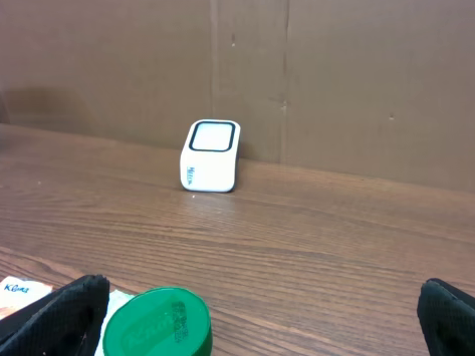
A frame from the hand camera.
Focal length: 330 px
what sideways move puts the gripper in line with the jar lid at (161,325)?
66 millimeters to the left.

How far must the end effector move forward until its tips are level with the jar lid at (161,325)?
76 millimeters.

